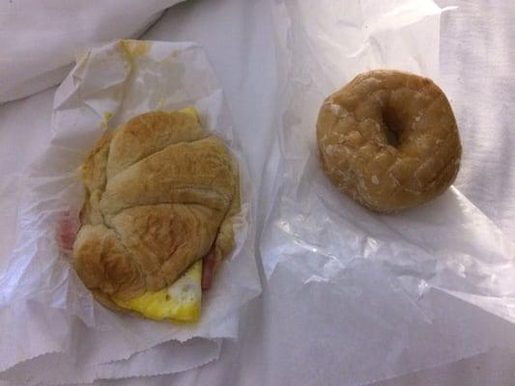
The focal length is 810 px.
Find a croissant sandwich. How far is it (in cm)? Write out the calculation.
Pixel: (156, 214)
Edges: (138, 313), (175, 112)
Size in pixels = √((175 − 138)² + (313 − 112)²) = 204 px
Actual size ≈ 12.4 cm
Distance from the camera = focal length × actual size ÷ size in pixels = 810 × 12.4 ÷ 204 = 49.2 cm
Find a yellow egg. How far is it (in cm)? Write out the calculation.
Pixel: (172, 299)
Edges: (122, 307), (201, 289)
Size in pixels = √((201 − 122)² + (307 − 289)²) = 81 px
Actual size ≈ 4.8 cm
Distance from the camera = focal length × actual size ÷ size in pixels = 810 × 4.8 ÷ 81 = 48.0 cm
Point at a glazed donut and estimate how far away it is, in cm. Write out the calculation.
Pixel: (388, 140)
Edges: (325, 99), (452, 180)
Size in pixels = √((452 − 325)² + (180 − 99)²) = 151 px
Actual size ≈ 9.5 cm
Distance from the camera = focal length × actual size ÷ size in pixels = 810 × 9.5 ÷ 151 = 51.0 cm
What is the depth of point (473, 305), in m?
0.482
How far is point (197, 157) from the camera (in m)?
0.505
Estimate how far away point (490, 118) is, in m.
0.557
